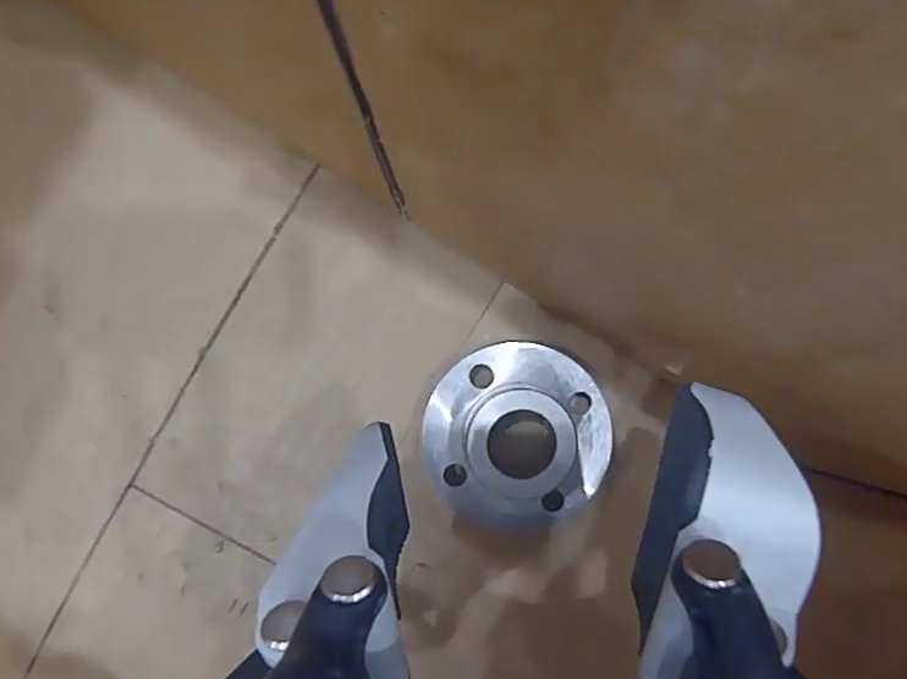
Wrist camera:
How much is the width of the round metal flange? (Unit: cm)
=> The round metal flange: about 5.4 centimeters.
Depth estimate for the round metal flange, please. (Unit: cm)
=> 16.7 centimeters.
